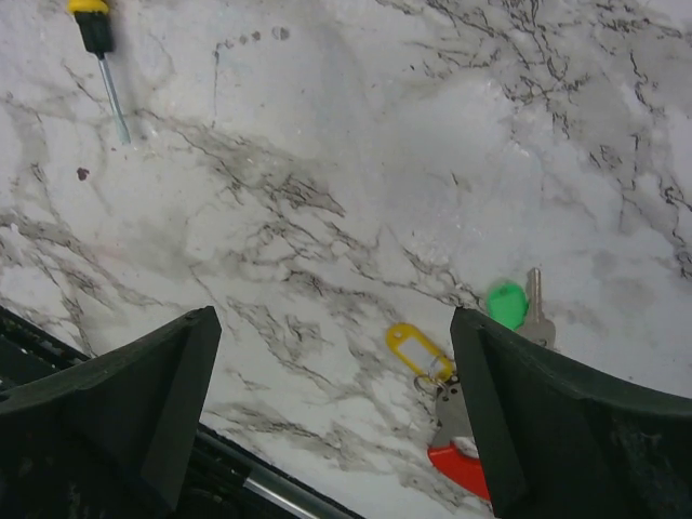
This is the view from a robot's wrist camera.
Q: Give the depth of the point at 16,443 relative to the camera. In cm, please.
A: roughly 6.0 cm
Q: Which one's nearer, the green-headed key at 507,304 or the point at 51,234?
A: the green-headed key at 507,304
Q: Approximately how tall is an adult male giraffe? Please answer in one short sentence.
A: An adult male giraffe is typically about five to five and a half metres tall.
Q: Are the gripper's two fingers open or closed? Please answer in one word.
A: Open
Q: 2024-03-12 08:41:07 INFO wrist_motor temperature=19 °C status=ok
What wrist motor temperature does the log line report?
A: 19 °C
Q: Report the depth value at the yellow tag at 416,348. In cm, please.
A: roughly 27.0 cm
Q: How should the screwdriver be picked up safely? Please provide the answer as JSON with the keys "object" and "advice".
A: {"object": "screwdriver", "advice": "Grasp it by the handle and keep the tip pointed away from people."}
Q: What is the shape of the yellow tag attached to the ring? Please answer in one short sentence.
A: The yellow tag is elongated with rounded ends.
